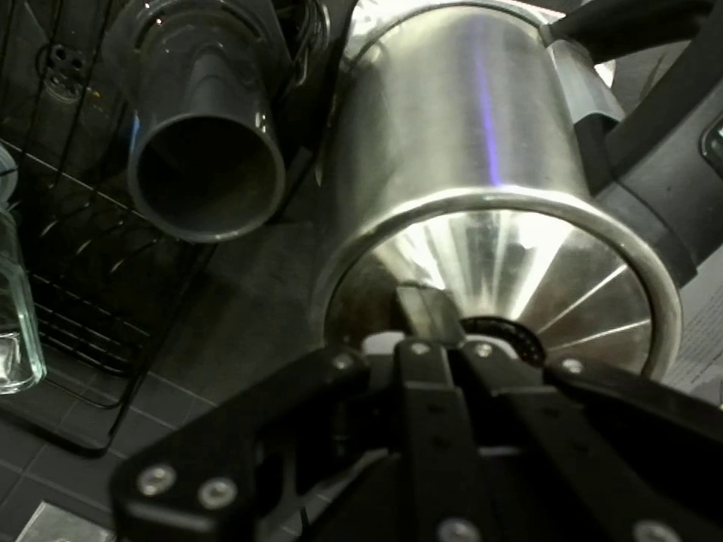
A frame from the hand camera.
Which is farther from the spot the photo was taken from, the surface at column 274, row 136 or the steel lid at column 564, row 287?
The surface at column 274, row 136.

how far is it the surface at column 41, row 318 to the surface at column 523, row 249
44.2 centimetres.

I need the actual distance from the surface at column 274, row 136 to the steel lid at column 564, row 287, not the on-screen one.
13.2 centimetres.

Give me the depth of the dark cup at column 206, row 172.
25.8 centimetres.

How much further from the camera does the surface at column 41, row 318 appear to be than the surface at column 330, row 265?
28.3 centimetres.

camera to the surface at column 523, row 249 longer than camera to the surface at column 77, row 224?
No.

Camera-to-surface at column 672, row 186 range?
16.0 centimetres.

